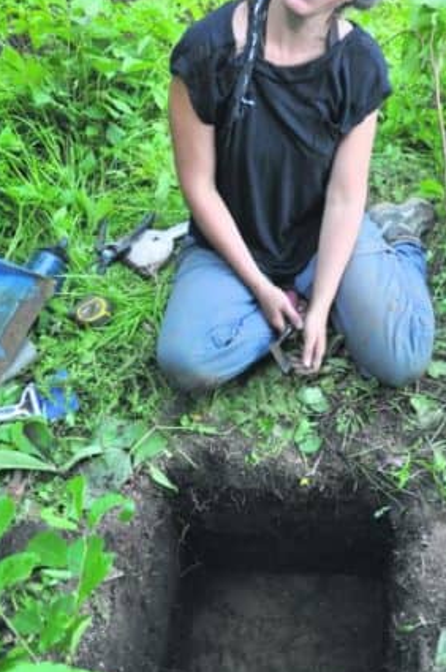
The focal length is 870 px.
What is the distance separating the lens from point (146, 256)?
2539 millimetres

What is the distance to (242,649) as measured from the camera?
7.34ft

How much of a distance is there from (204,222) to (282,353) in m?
0.39

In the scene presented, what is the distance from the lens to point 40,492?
6.82ft

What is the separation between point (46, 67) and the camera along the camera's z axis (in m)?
2.83

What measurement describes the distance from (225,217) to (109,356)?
1.63 feet

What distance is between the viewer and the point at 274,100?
2011 mm

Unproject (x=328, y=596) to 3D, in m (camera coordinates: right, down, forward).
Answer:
(0.28, 0.71, 2.31)

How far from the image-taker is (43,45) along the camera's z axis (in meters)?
3.07

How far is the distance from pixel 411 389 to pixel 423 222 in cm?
58

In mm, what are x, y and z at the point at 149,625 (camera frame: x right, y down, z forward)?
(-174, 690, 2052)

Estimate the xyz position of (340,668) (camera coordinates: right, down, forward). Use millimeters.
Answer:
(298, 840, 2150)

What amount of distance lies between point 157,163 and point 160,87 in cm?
30

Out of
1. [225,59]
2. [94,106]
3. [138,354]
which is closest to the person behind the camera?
[225,59]

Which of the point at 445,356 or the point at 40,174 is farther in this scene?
the point at 40,174

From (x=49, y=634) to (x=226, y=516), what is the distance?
1.06m

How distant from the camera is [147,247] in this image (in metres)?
2.56

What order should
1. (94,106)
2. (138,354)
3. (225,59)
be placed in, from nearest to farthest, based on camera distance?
(225,59)
(138,354)
(94,106)

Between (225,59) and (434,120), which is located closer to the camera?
(225,59)

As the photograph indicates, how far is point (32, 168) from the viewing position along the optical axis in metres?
2.66

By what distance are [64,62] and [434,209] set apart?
50.4 inches

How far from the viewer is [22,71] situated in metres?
2.74

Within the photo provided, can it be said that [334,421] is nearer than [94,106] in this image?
Yes
